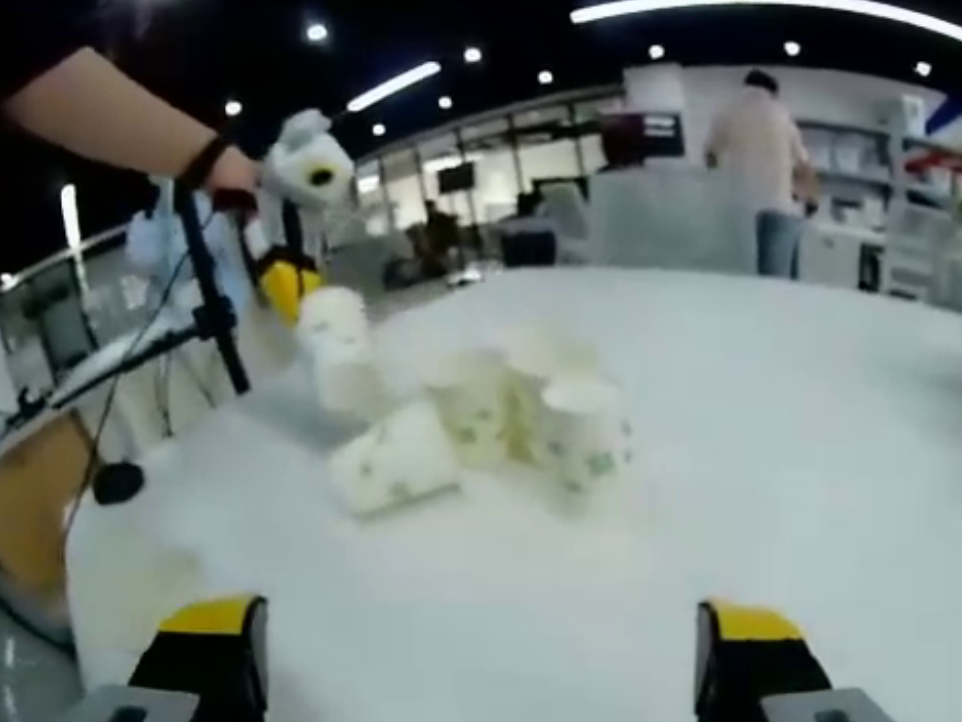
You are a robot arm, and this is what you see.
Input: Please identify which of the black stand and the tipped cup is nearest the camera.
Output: the tipped cup
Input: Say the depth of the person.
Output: 149.4 centimeters
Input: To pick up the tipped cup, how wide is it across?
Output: 8.7 centimeters
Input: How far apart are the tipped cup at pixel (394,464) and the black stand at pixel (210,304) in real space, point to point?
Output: 60.7 centimeters
